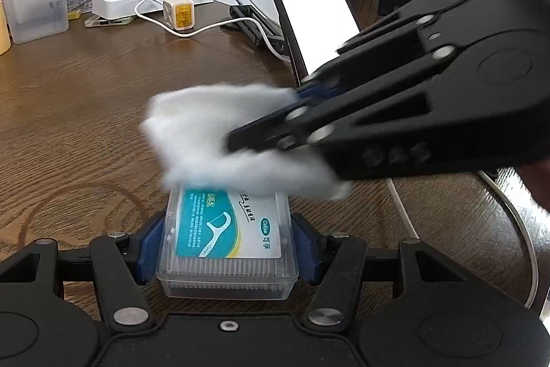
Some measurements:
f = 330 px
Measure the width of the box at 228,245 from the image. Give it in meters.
0.047 m

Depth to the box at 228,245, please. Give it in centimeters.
11.2 cm

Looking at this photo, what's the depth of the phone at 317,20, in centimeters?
25.6 cm

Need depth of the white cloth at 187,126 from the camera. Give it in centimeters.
14.4 cm

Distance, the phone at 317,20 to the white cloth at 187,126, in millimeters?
173 mm

